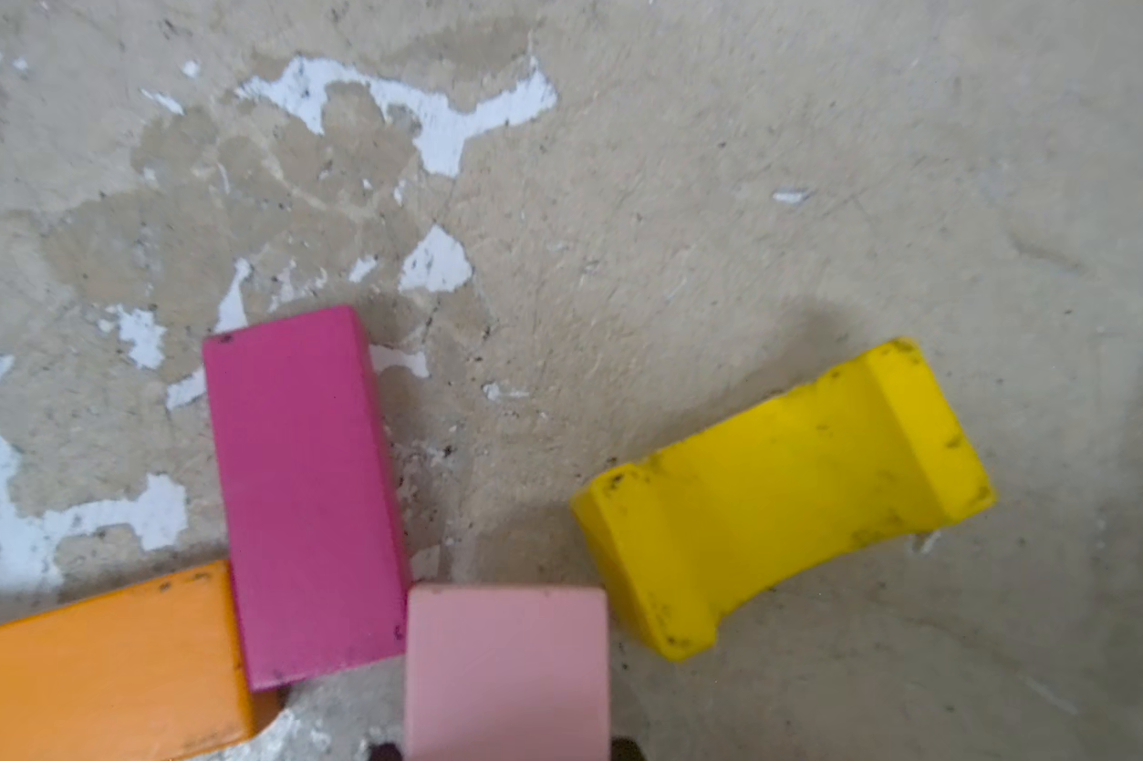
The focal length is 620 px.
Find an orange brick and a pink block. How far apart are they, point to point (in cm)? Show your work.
Orange brick: at (66, 699), depth ≈ 10.3 cm
Pink block: at (309, 501), depth ≈ 10.9 cm
Gap in the image plane ≈ 4.9 cm
Depth gap = 10.9 - 10.3 = 0.6 cm
Total distance = sqrt(gap in the image plane^2 + depth gap^2) = sqrt(4.9^2 + 0.6^2) = 4.9 cm
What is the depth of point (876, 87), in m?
0.138
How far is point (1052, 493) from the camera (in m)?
0.124
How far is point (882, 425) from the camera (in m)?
0.100
